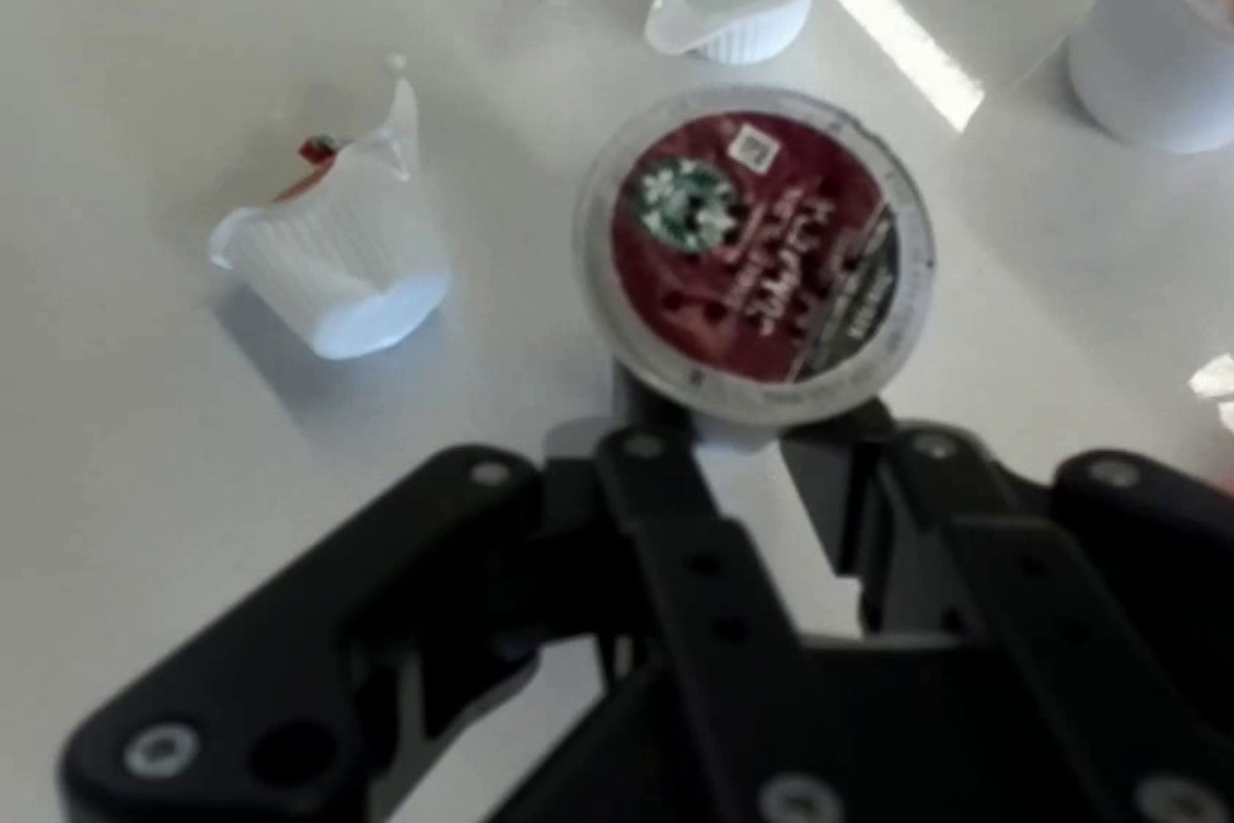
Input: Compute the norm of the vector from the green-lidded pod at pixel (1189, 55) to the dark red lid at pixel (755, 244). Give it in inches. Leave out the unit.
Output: 3.4
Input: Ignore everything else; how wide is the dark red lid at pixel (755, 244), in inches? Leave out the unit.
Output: 1.9
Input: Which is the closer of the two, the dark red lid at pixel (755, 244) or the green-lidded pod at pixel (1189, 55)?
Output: dark red lid
